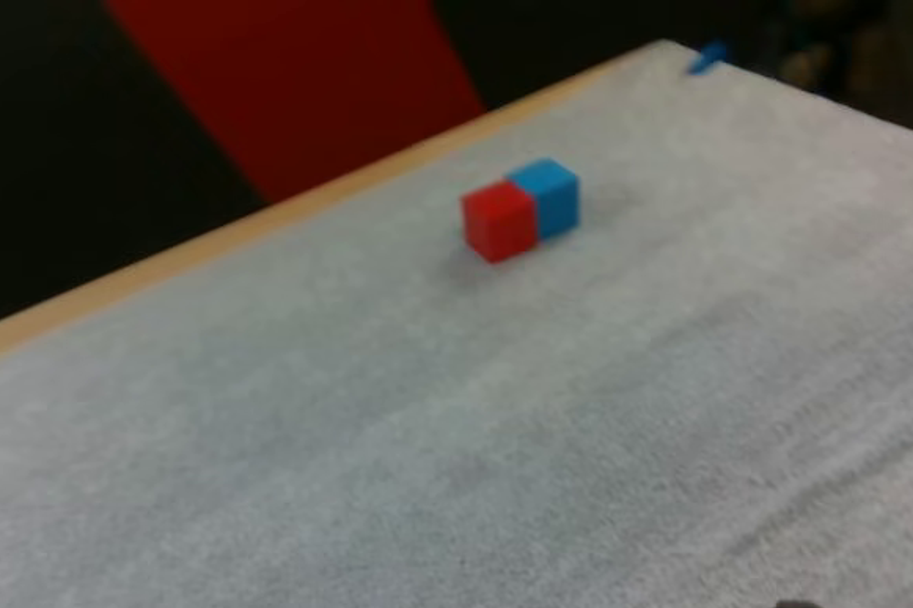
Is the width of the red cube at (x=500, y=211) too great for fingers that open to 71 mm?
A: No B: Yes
A: No

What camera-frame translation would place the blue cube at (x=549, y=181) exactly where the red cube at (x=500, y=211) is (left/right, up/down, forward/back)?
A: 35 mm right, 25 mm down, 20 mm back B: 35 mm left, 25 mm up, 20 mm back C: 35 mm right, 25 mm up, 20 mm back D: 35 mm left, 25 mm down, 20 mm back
D: 35 mm left, 25 mm down, 20 mm back

